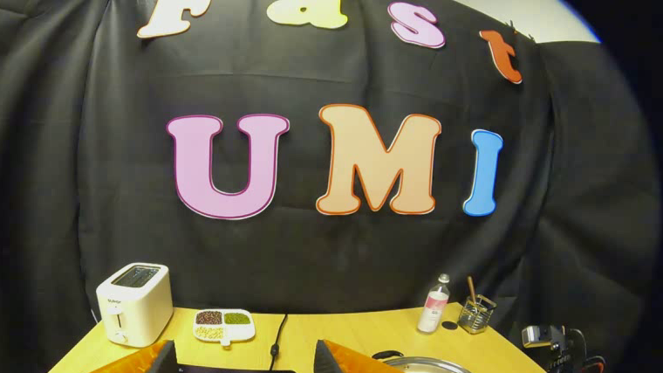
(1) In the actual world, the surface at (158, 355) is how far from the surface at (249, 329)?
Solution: 58.2 centimetres
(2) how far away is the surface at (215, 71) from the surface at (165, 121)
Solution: 19.6 centimetres
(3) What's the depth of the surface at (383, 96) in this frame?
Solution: 70.2 centimetres
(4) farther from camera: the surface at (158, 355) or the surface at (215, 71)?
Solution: the surface at (215, 71)
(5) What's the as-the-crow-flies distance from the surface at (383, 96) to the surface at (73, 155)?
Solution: 85.2 centimetres
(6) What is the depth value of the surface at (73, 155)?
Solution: 50.7 centimetres
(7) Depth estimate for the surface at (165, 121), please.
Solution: 59.1 centimetres
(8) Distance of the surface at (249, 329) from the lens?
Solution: 57.4 centimetres
